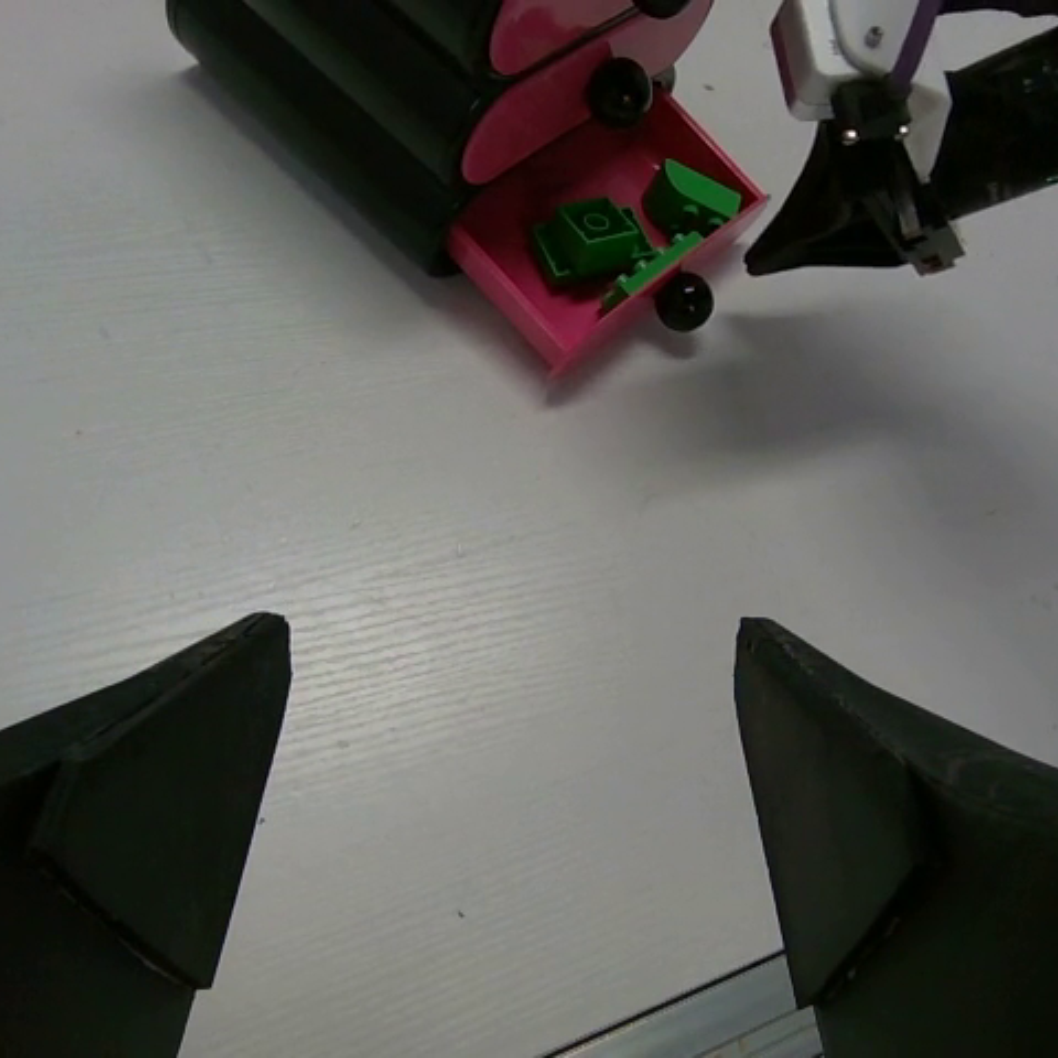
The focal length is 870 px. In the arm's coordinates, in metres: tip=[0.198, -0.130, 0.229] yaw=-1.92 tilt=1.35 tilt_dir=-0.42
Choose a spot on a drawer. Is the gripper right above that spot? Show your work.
Drawer: pixel (514, 276)
Spot straight below the gripper: (378, 814)
Error right in the picture ≈ 0.045 m
Error up in the picture ≈ 0.268 m
Picture right, in the arm's axes = (cos(yaw), sin(yaw)) = (cos(-1.92), sin(-1.92)) = (-0.342, -0.940)
Picture up, in the arm's axes = (-sin(yaw), cos(yaw)) = (0.940, -0.342)
Move = error right · picture right + error up · picture up = 0.045 · (-0.342, -0.940) + 0.268 · (0.940, -0.342) = (0.237, -0.134) m
New position = tip + move = (0.198, -0.130) + (0.237, -0.134) = (0.435, -0.264) m
Distance to move = √(0.237² + (-0.134)²) = 0.272 m
Lined up (within 0.02 m)? 0.272 ≥ 0.02, so no
